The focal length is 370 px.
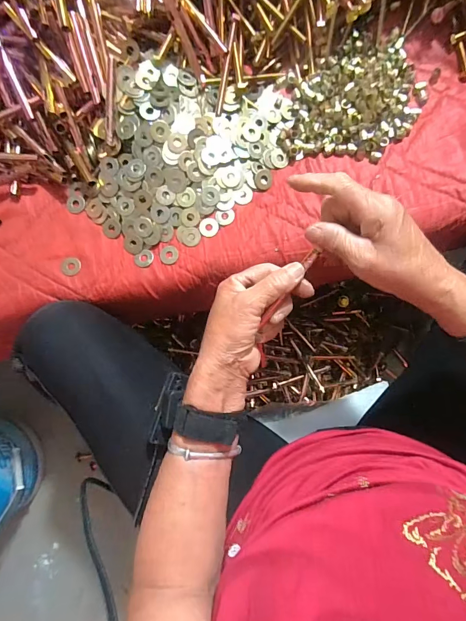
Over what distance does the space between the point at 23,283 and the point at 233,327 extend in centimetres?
26.2

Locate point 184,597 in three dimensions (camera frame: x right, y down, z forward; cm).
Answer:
(-3.8, 22.5, 28.2)

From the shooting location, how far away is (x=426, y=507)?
0.27 m

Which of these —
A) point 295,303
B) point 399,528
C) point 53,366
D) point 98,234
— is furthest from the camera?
point 295,303

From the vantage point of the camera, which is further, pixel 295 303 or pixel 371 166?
pixel 295 303

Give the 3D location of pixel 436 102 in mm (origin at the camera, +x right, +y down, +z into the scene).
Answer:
(231, -236, 416)

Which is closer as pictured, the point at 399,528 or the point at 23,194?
the point at 399,528

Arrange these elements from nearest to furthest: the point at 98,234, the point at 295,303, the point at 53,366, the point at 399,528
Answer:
the point at 399,528 < the point at 53,366 < the point at 98,234 < the point at 295,303

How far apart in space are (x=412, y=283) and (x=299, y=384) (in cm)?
35.4

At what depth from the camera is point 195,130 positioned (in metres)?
0.41

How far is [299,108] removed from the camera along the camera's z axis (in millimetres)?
420

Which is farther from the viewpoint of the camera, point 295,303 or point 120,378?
point 295,303

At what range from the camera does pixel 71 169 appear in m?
0.43

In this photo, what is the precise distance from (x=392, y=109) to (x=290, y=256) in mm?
195

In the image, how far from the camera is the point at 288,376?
59.0 centimetres

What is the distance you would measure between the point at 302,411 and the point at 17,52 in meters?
0.55

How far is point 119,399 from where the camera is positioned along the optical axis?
1.324 ft

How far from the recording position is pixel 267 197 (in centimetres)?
42.0

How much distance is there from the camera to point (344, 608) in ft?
0.70

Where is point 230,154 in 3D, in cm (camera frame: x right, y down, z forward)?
(-0.2, -17.4, 41.2)

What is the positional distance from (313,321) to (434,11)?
429 mm

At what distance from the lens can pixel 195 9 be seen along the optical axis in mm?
395
